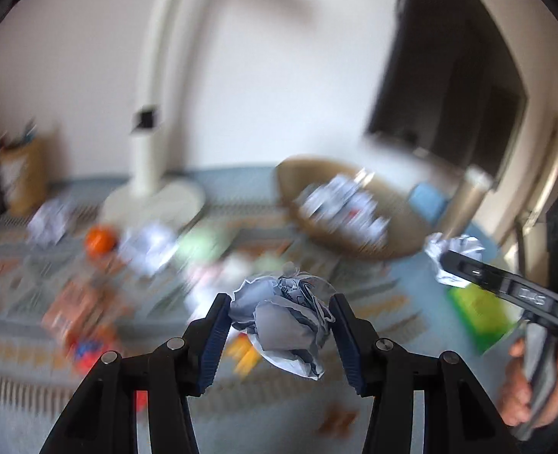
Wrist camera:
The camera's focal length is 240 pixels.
### distance from camera to the surface at (430, 162)? No need to be exact.
approx. 24 in

### distance from camera to the surface at (431, 326)? No need to be exact.
approx. 10 in

### distance from camera to the surface at (275, 321)? No need to be exact.
approx. 4 in

